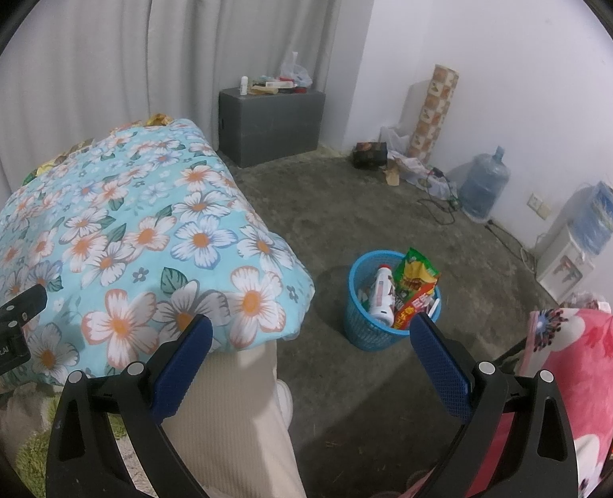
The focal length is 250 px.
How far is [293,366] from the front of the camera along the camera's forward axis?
0.602 m

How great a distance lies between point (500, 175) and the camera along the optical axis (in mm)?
1027

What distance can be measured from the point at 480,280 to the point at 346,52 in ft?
4.815

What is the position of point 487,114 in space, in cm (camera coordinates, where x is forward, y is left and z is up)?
(103.9, -111.8, 84.0)

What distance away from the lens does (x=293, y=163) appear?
1.371 m

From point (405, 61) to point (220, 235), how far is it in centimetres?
178.0

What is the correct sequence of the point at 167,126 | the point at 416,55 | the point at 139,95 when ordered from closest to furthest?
1. the point at 167,126
2. the point at 139,95
3. the point at 416,55

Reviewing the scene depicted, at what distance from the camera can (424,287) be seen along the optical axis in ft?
1.735

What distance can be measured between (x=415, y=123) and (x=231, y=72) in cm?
132.6

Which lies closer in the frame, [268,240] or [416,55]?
[268,240]

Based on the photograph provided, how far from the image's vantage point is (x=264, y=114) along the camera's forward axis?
3.685 ft

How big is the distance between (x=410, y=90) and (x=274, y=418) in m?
1.993

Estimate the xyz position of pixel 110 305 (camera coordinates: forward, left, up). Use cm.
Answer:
(15.5, 16.6, -4.7)

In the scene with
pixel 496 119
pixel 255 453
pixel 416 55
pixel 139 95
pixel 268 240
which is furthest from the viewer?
pixel 416 55

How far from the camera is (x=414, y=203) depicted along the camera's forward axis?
1247 mm

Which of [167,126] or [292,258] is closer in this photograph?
[292,258]

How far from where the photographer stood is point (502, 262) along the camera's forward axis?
3.341 feet

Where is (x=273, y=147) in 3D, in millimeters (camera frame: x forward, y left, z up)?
(1310, 191, 576)

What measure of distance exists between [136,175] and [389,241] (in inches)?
36.61

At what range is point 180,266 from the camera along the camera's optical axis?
0.199 m

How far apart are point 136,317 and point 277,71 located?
163.5 centimetres

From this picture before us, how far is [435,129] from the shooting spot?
50.93 inches

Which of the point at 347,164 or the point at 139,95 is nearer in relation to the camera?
the point at 139,95
